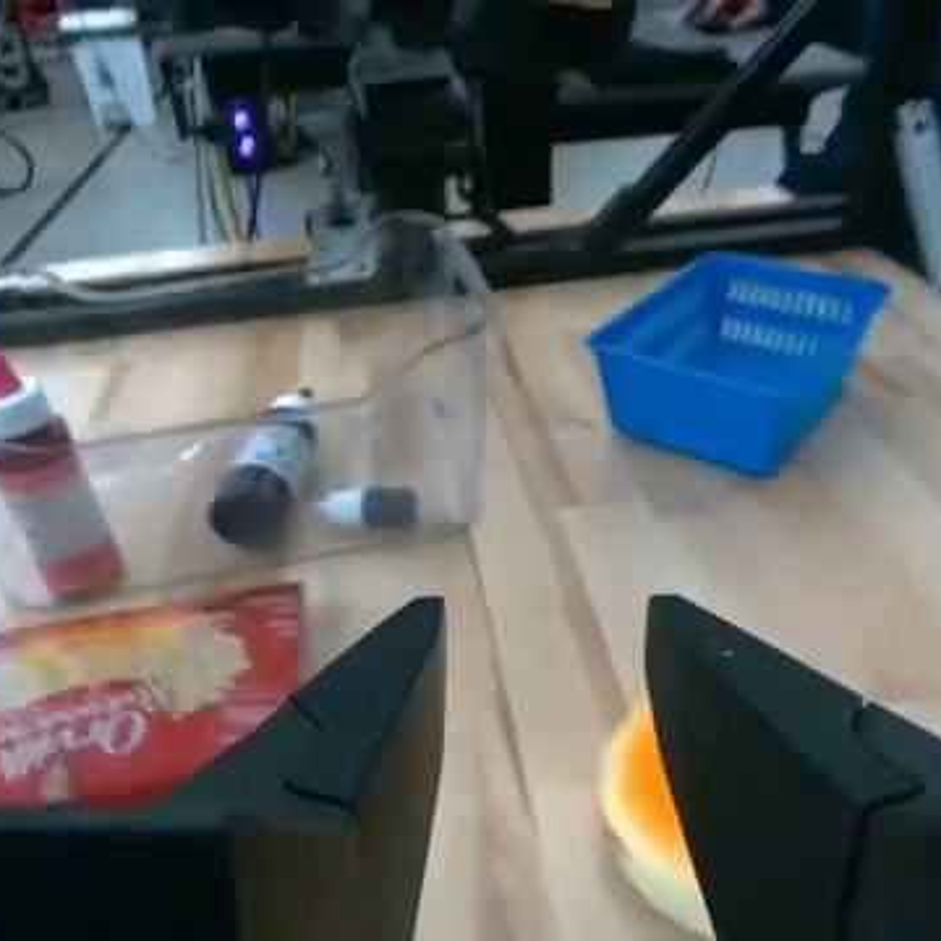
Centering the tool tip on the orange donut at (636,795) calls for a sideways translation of 3.8 centimeters right.
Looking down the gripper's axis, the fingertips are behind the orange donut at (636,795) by 10.9 centimeters.
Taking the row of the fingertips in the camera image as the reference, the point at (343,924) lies below it.
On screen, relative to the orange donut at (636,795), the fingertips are higher.
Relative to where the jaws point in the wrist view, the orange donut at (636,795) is 12.1 centimeters down.
